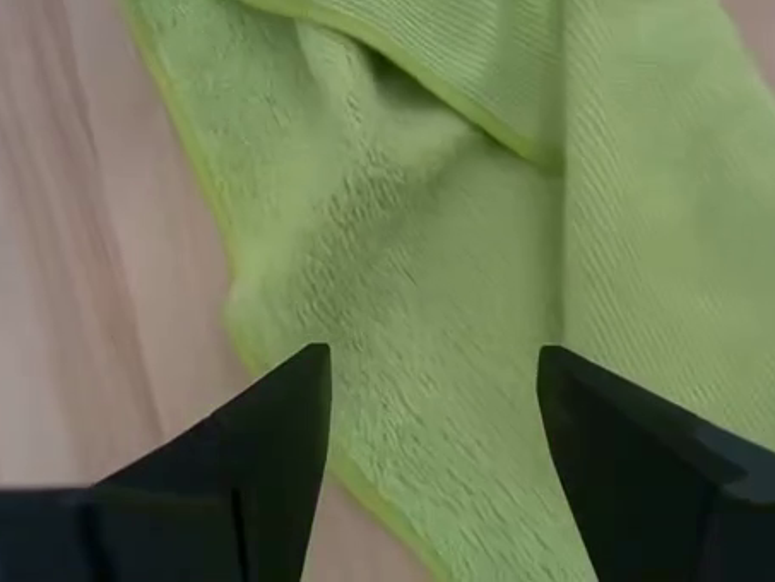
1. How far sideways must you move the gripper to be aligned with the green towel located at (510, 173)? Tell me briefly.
Around 2.4 cm to the right.
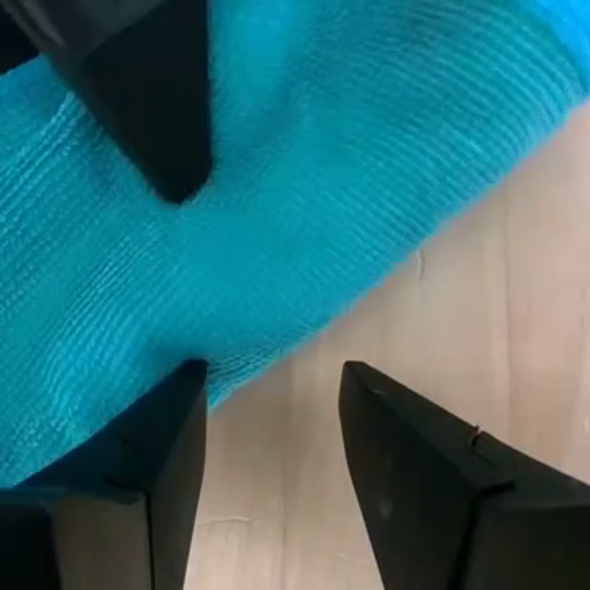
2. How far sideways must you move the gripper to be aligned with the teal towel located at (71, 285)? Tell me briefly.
Around 4.6 cm to the left.
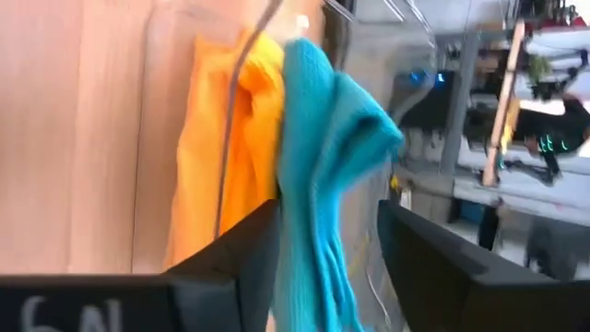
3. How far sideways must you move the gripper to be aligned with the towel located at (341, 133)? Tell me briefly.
Around 0.8 cm to the right.
